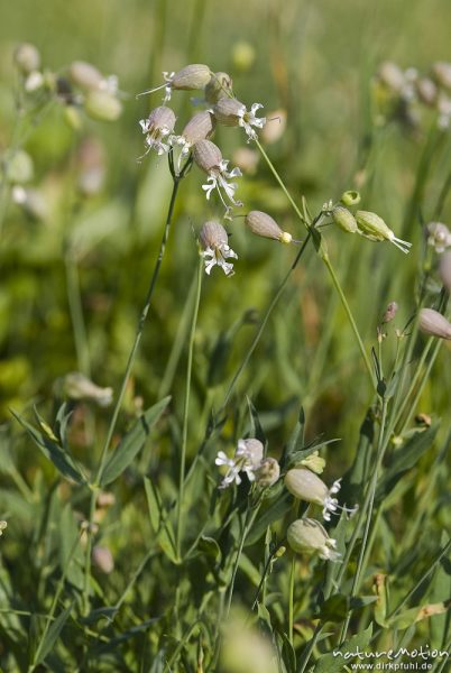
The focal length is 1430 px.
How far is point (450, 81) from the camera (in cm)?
62.6
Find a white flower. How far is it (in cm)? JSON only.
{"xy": [315, 491], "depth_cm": 43.4}
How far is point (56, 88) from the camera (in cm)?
59.2
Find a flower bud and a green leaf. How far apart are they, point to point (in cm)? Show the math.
Flower bud: pixel (378, 230), depth: about 45.4 cm
Green leaf: pixel (131, 443), depth: about 48.9 cm
Gap in the image plane: about 10.7 cm
Depth gap = 48.9 - 45.4 = 3.5 cm
Distance = sqrt(gap in the image plane^2 + depth gap^2) = sqrt(10.7^2 + 3.5^2) = 11.3 cm
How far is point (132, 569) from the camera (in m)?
0.552
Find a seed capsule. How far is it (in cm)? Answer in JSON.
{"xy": [312, 540], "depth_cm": 43.4}
